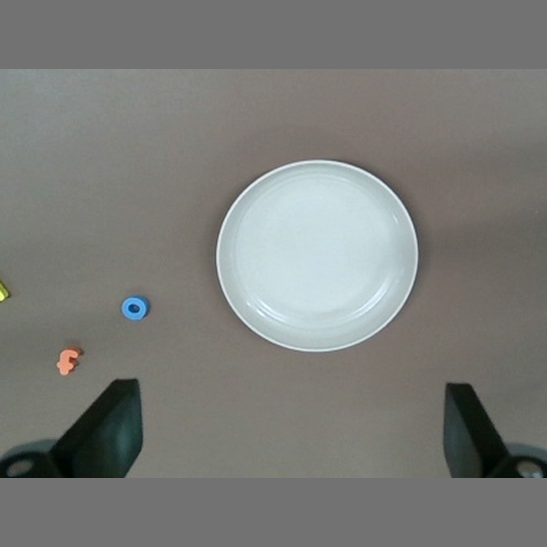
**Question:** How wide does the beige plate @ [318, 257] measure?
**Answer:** about 20.1 cm

